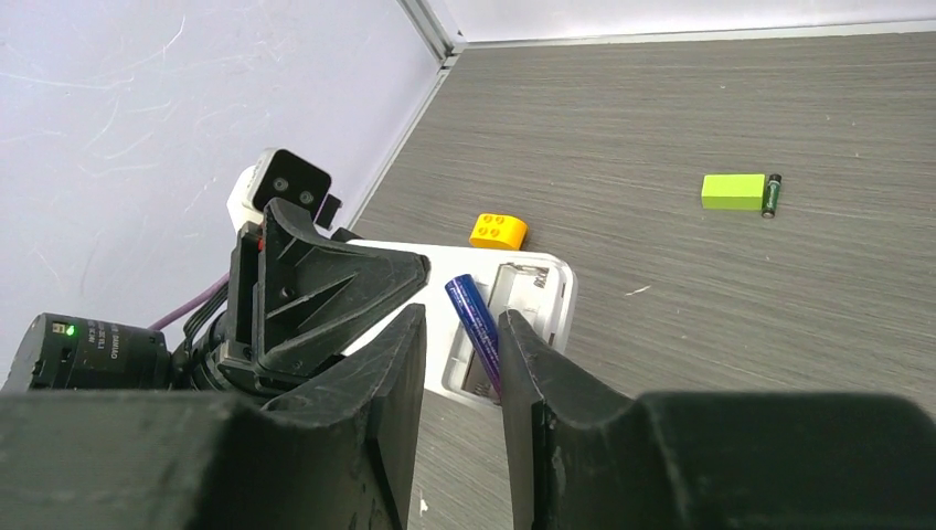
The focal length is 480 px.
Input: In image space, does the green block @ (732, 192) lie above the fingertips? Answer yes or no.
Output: Yes
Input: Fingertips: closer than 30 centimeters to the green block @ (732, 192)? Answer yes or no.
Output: No
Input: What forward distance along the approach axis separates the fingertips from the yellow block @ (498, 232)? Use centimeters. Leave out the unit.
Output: 27.9
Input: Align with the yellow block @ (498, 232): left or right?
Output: right
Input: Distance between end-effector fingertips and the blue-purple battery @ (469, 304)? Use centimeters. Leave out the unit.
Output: 0.8
